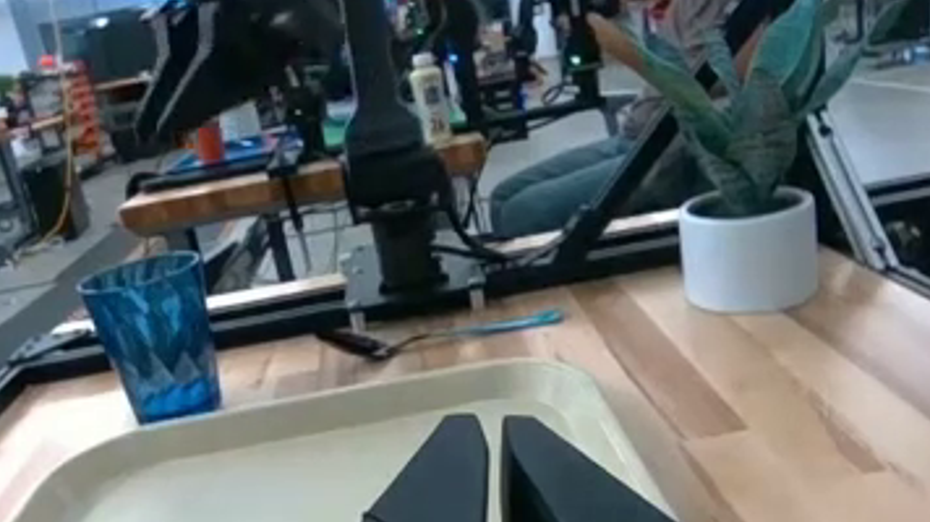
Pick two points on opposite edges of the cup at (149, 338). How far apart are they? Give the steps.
Actual span ≈ 7.3 cm
Opposite edges: (104, 348), (209, 327)
Span in pixels = sqrt((209 - 104)^2 + (348 - 327)^2) = 107 px
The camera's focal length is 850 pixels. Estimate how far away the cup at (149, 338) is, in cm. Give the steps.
Depth = focal length * actual span / span in pixels = 850 * 7.3 / 107 = 58.0 cm
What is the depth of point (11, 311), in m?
4.150
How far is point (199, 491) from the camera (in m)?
0.519
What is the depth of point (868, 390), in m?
0.492
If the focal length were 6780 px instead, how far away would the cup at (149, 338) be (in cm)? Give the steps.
Depth = focal length * actual span / span in pixels = 6780 * 7.3 / 107 = 462.6 cm
